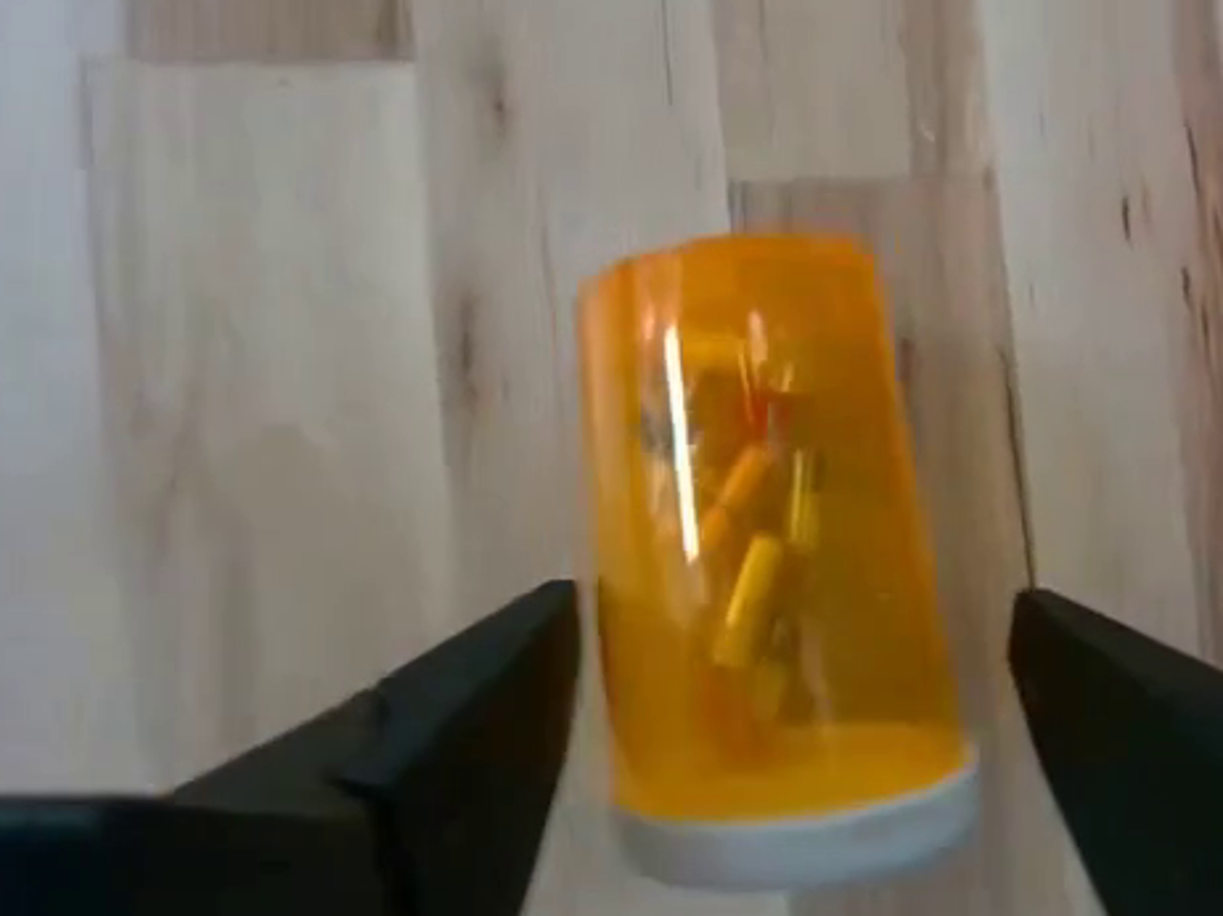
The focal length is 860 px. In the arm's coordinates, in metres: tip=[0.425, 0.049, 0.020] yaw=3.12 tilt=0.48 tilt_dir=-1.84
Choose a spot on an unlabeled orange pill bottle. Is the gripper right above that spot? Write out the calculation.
Unlabeled orange pill bottle: at (792, 750)
Going straight down, the gripper lands at: (810, 632)
Gap right in the picture ≈ -0.006 m
Gap up in the picture ≈ -0.012 m
Picture right, in the arm's axes = (cos(yaw), sin(yaw)) = (cos(3.12), sin(3.12)) = (-1.000, 0.022)
Picture up, in the arm's axes = (-sin(yaw), cos(yaw)) = (-0.022, -1.000)
Move = gap right × picture right + gap up × picture up = -0.006 × (-1.000, 0.022) + (-0.012) × (-0.022, -1.000) = (0.006, 0.012) m
Target = tip + move = (0.425, 0.049) + (0.006, 0.012) = (0.431, 0.061) m
Distance to move = √(0.006² + 0.012²) = 0.013 m
Lined up (within 0.02 m)? 0.013 < 0.02, so yes
